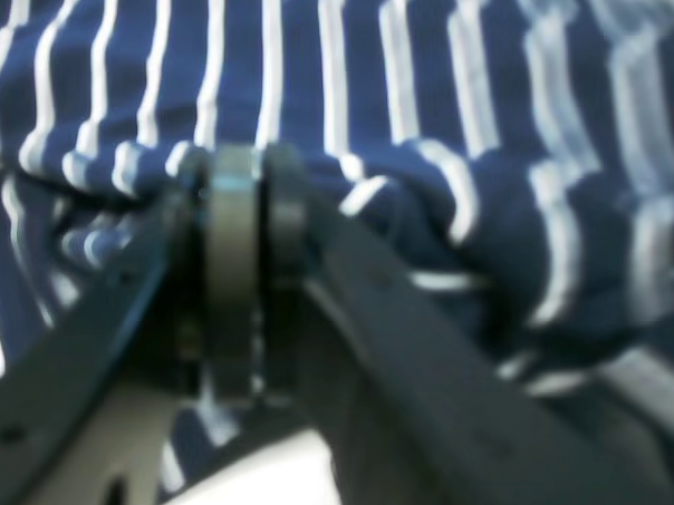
Prompt: Is it the case that the point at column 289, row 245 is closer to the camera than the point at column 546, row 476? (yes/no)
Response: No

Prompt: Compute the norm of the vector from the point at column 18, row 386 to the point at column 546, row 476. A rough figure will do.
Response: roughly 2 inches

Prompt: Estimate the distance between the camera and the point at column 365, row 338. A rough figure will do.
Response: The camera is 3 inches from the point at column 365, row 338.

Prompt: Need depth of the point at column 367, row 302 from the camera. A rough figure will do.
Response: The point at column 367, row 302 sits about 3 inches away.

